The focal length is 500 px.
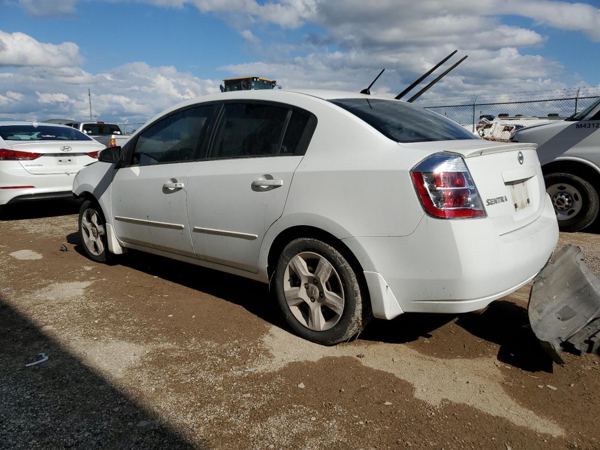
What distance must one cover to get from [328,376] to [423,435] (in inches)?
27.6

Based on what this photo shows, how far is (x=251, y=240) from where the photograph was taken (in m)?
3.52

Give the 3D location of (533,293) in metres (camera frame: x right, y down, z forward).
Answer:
(1.45, 0.43, 3.10)

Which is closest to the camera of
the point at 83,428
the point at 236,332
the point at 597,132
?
the point at 83,428

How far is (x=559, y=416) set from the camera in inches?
98.1

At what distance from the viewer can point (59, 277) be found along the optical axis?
493cm

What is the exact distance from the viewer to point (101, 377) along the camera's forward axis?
9.57 feet

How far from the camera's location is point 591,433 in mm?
2359

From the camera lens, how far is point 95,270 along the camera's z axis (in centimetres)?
517

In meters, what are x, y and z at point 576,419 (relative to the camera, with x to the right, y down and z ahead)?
(1.37, 0.96, 2.47)

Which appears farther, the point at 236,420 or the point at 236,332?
the point at 236,332

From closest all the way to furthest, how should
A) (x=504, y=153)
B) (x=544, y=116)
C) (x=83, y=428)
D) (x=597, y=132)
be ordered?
1. (x=83, y=428)
2. (x=504, y=153)
3. (x=597, y=132)
4. (x=544, y=116)

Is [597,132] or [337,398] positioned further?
[597,132]

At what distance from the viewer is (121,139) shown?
17.6 m

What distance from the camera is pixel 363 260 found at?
290 cm

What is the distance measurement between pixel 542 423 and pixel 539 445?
19 centimetres

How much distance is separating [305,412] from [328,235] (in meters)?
1.05

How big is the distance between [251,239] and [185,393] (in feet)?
3.82

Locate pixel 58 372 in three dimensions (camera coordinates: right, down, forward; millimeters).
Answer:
(-1444, 883, 2986)

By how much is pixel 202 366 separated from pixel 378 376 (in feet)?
3.48

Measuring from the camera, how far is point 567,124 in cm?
641

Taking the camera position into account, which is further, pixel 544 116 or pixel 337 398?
pixel 544 116

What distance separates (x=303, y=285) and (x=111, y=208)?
247 cm
